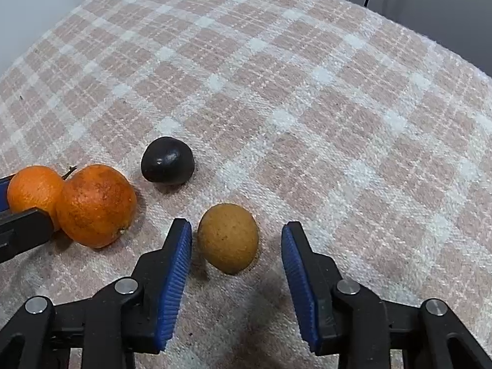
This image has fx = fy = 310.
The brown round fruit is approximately 1 in in width.
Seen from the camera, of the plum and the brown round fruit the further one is the plum.
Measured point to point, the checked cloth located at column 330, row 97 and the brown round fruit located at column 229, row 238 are 4 in apart.
